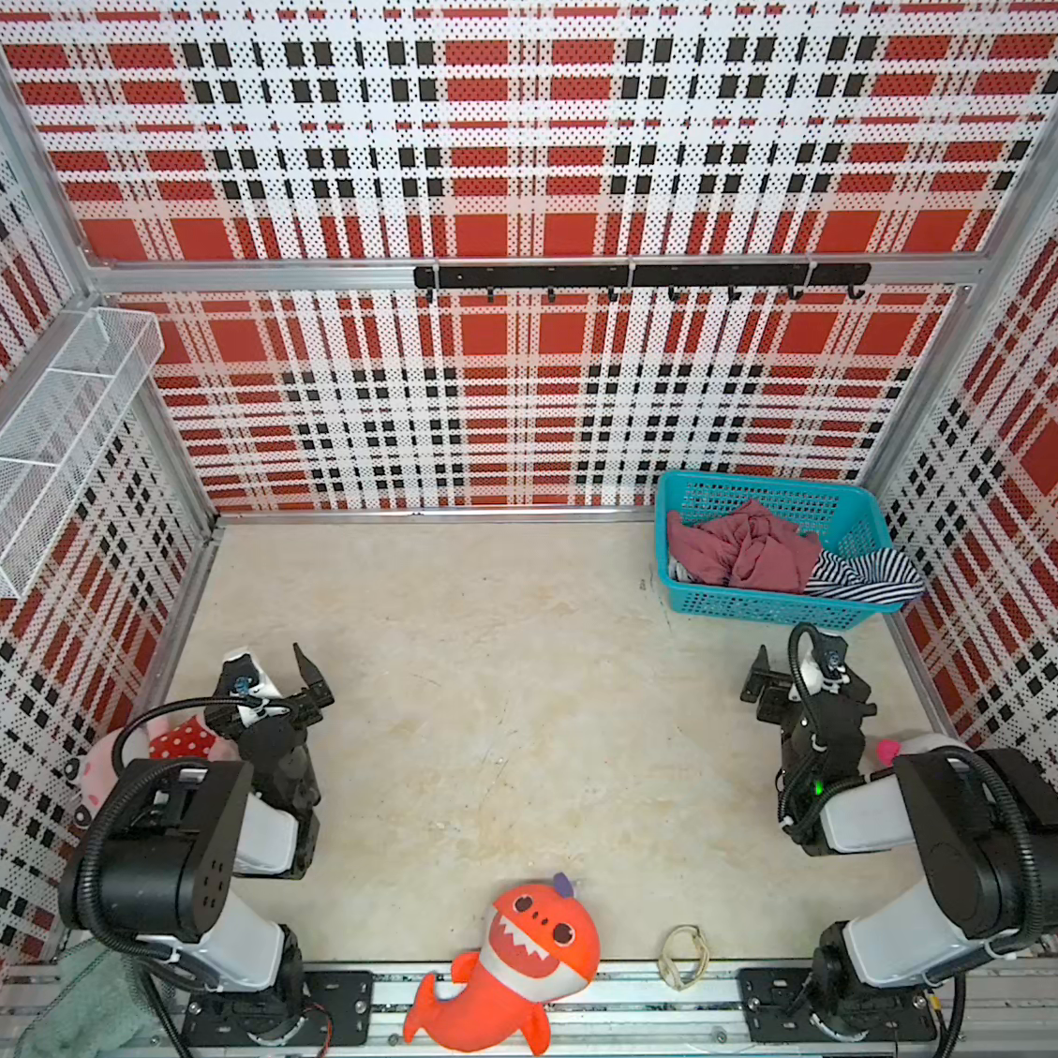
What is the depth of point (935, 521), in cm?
106.1
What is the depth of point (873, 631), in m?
1.072
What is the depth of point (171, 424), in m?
1.108
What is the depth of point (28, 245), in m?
0.831
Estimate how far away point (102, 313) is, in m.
0.899
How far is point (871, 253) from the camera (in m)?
0.912
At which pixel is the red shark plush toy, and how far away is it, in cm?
(546, 926), 72.2 cm
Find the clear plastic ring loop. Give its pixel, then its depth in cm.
(687, 927), 79.7 cm
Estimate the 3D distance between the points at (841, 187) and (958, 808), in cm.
74.6
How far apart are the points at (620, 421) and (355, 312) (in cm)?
45.8
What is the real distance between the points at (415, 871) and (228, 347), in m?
0.786
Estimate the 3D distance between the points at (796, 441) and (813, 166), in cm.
44.6
